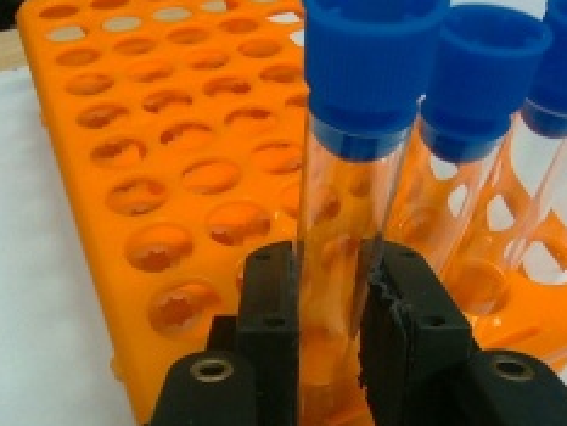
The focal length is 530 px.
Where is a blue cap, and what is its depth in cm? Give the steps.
Location: (356, 101)
Opposite edges: (307, 69), (429, 69)
Apparent size = 429 - 307 = 122 px
True size: about 1.2 cm
Depth = focal length * true size / apparent size = 530 * 1.2 / 122 = 5.2 cm
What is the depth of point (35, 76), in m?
0.20
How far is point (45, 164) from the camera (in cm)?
23.8
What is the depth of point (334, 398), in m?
0.09
